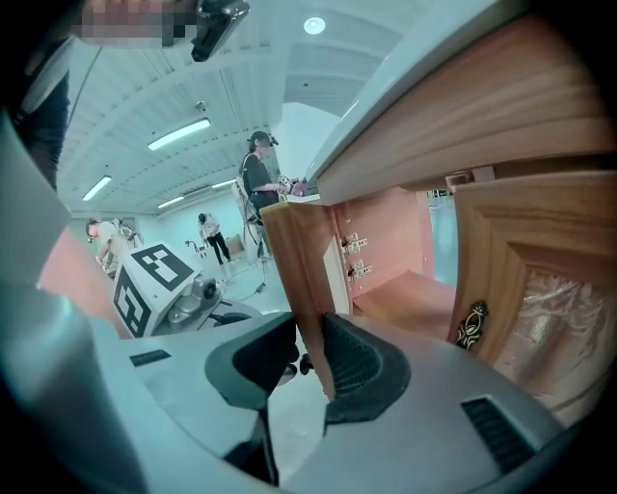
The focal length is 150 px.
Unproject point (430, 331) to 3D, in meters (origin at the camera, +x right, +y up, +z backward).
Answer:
(0.230, -0.172, -0.202)

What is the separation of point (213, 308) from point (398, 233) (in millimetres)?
471

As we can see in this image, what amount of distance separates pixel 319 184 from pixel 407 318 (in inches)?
14.01

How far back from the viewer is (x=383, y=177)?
0.453 ft

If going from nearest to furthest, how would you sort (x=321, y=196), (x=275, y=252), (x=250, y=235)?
(x=275, y=252) < (x=321, y=196) < (x=250, y=235)

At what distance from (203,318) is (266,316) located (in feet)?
0.27

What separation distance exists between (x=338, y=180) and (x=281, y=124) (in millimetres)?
3303

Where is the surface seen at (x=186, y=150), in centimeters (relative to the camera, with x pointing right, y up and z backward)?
(-284.5, 209.2, -245.4)

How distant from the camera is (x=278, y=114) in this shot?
87.60 inches

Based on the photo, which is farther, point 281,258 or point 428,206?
point 428,206

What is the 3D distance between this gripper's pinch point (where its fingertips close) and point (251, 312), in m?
0.10

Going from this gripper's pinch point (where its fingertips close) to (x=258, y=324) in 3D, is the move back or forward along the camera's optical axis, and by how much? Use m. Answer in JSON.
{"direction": "back", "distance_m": 0.023}

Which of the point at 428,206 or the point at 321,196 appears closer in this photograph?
the point at 321,196

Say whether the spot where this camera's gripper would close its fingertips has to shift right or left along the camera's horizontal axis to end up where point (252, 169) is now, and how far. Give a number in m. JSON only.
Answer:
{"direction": "left", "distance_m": 0.505}

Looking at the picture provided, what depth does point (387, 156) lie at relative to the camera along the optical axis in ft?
0.40

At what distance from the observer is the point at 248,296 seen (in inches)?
58.81

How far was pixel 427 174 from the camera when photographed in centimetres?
9.0

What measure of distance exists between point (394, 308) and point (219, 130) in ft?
12.69

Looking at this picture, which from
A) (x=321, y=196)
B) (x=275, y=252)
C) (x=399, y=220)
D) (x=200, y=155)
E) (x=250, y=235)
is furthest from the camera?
(x=200, y=155)

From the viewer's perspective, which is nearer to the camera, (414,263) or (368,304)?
(368,304)

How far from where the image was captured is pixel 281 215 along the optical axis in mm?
96

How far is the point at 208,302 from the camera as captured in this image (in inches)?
5.19

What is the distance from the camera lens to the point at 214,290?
0.14 metres

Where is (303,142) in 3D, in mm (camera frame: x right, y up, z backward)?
(-144, 2432, -3186)

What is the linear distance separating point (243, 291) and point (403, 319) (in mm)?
1767

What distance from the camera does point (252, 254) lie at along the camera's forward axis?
4.680ft

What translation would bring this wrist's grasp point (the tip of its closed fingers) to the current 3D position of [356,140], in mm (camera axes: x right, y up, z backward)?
(65, 177, -48)
